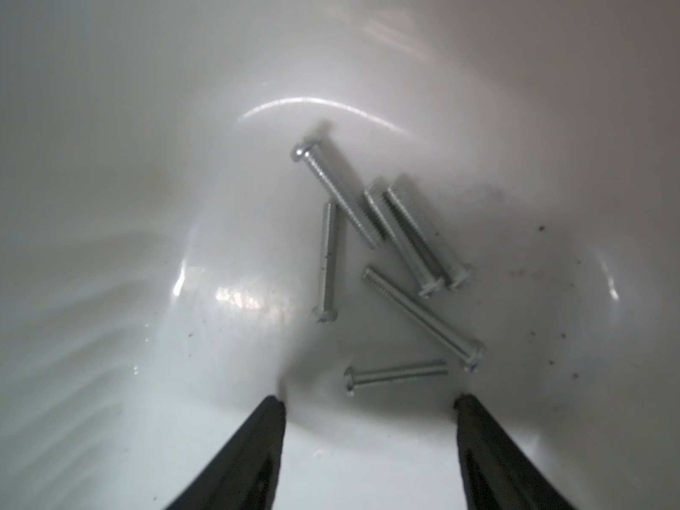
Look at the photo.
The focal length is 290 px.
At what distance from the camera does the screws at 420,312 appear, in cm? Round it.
9

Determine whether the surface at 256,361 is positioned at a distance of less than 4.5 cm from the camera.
No

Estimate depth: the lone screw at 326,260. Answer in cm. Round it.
8

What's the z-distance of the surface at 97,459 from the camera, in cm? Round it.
10

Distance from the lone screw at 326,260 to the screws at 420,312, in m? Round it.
0.03

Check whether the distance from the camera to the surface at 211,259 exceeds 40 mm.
Yes

